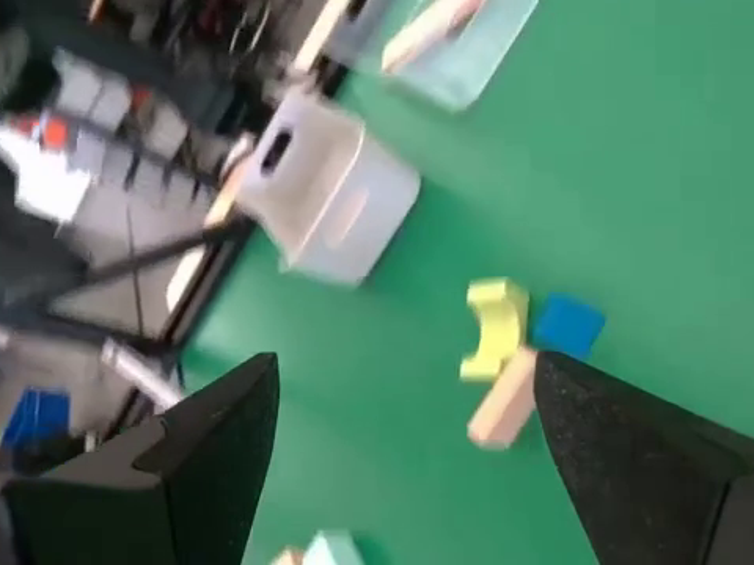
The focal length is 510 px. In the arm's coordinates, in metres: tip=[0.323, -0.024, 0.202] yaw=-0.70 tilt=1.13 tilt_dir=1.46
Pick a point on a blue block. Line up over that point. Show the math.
Blue block: at (570, 322)
Going straight down, the gripper lands at: (725, 463)
Offset right in the picture ~ -0.050 m
Offset up in the picture ~ 0.082 m
Picture right, in the arm's axes = (cos(yaw), sin(yaw)) = (cos(-0.70), sin(-0.70)) = (0.765, -0.644)
Picture up, in the arm's axes = (-sin(yaw), cos(yaw)) = (0.644, 0.765)
Move = offset right * picture right + offset up * picture up = -0.050 * (0.765, -0.644) + 0.082 * (0.644, 0.765) = (0.015, 0.095) m
Target = tip + move = (0.323, -0.024) + (0.015, 0.095) = (0.338, 0.071) m
Distance to move = sqrt(0.015**2 + 0.095**2) = 0.096 m
Lined up already (within 0.02 m)? 0.096 >= 0.02, so no
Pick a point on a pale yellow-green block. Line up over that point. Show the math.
Pale yellow-green block: at (498, 298)
Going straight down, the gripper lands at: (725, 463)
Offset right in the picture ~ -0.085 m
Offset up in the picture ~ 0.105 m
Picture right, in the arm's axes = (cos(yaw), sin(yaw)) = (cos(-0.70), sin(-0.70)) = (0.765, -0.644)
Picture up, in the arm's axes = (-sin(yaw), cos(yaw)) = (0.644, 0.765)
Move = offset right * picture right + offset up * picture up = -0.085 * (0.765, -0.644) + 0.105 * (0.644, 0.765) = (0.003, 0.135) m
Target = tip + move = (0.323, -0.024) + (0.003, 0.135) = (0.326, 0.111) m
Distance to move = sqrt(0.003**2 + 0.135**2) = 0.135 m
Lined up already (within 0.02 m)? 0.135 >= 0.02, so no
